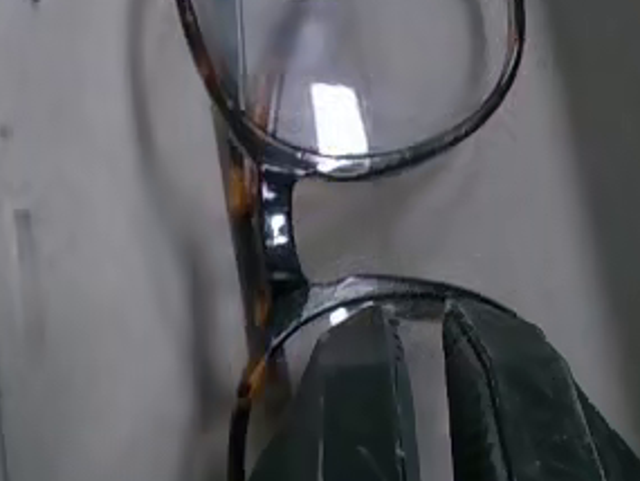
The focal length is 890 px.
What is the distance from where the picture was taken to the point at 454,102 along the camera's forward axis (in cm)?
12.6

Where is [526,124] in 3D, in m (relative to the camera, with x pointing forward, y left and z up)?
(0.128, -0.030, 0.017)

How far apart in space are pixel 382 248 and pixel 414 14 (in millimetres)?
34

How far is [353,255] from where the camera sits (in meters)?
0.125

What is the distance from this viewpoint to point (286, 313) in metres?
0.116

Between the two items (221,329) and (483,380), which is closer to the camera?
(483,380)

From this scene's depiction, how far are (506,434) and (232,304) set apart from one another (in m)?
0.056

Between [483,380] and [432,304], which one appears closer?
[483,380]

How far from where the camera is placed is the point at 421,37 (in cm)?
12.9

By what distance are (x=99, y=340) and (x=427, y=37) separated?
0.064 metres

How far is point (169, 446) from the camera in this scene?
0.350ft

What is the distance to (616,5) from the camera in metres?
0.128

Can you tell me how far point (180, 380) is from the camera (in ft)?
0.364

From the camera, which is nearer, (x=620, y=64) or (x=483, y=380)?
(x=483, y=380)

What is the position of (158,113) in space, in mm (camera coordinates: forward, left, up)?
(121, 22, 17)

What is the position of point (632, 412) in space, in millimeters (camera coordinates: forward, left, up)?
(119, -43, -24)

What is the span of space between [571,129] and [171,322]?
0.204 feet

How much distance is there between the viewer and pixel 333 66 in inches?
4.96

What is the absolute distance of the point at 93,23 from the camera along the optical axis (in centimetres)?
11.9

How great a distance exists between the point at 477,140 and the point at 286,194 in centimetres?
3.0

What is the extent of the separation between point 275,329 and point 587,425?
0.052 m
